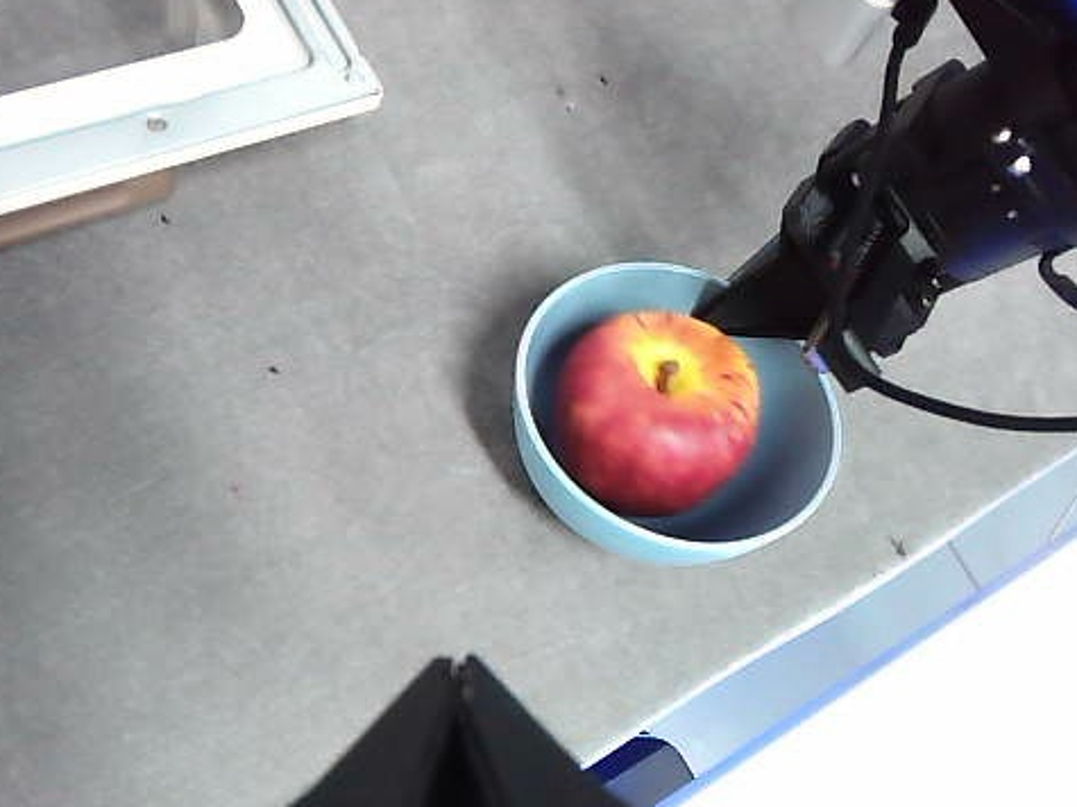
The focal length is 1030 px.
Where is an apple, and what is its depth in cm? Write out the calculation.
Location: (656, 388)
Opposite edges: (657, 311), (657, 515)
Size in pixels = 515 − 311 = 204 px
Actual size ≈ 7.4 cm
Depth = focal length × actual size ÷ size in pixels = 1030 × 7.4 ÷ 204 = 37.4 cm
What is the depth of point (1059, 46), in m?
0.275
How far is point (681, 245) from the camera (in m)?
0.463
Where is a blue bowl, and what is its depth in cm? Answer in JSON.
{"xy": [783, 481], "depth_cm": 38.1}
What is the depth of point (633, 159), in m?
0.471
